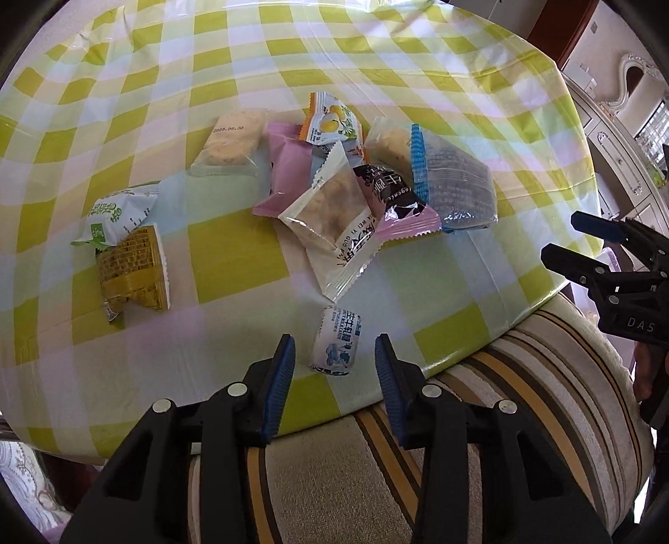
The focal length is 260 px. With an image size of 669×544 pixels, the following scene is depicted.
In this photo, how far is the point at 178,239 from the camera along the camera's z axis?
0.144 metres

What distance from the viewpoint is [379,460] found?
96mm

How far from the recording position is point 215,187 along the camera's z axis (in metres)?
0.163

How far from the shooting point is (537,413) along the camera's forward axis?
9.6cm

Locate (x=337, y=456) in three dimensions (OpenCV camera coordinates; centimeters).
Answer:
(0.1, 8.5, 10.2)

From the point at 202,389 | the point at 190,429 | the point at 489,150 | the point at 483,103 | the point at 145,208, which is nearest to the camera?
the point at 190,429

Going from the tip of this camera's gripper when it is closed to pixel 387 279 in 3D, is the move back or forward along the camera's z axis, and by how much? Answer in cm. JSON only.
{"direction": "forward", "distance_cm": 2.6}

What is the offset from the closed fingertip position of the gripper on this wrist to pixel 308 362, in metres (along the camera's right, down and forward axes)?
(-0.014, 0.010, 0.001)

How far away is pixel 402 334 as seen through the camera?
0.145 meters

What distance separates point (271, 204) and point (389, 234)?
73 mm

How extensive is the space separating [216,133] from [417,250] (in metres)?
0.175

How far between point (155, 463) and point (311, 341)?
102 mm

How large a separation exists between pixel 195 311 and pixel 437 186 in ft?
0.528

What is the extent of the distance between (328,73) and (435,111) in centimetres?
14.6

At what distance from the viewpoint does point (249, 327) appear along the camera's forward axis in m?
0.134

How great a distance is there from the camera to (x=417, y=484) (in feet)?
0.273

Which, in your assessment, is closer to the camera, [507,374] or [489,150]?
[507,374]

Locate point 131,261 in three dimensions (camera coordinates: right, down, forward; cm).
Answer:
(-10.7, -0.9, 10.4)

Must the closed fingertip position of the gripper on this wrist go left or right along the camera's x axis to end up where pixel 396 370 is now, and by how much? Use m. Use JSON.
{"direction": "right", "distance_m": 0.023}

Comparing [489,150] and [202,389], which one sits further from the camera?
[489,150]

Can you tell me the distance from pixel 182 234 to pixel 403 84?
0.333m

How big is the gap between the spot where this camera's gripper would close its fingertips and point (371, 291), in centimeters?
4.1

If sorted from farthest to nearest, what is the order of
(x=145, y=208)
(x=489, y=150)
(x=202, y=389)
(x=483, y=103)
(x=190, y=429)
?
(x=483, y=103) → (x=489, y=150) → (x=145, y=208) → (x=202, y=389) → (x=190, y=429)

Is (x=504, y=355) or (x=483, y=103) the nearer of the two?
(x=504, y=355)

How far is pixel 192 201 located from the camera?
0.156 m

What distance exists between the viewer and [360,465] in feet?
0.313

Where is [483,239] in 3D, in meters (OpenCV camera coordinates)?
(0.121, -0.032, 0.184)
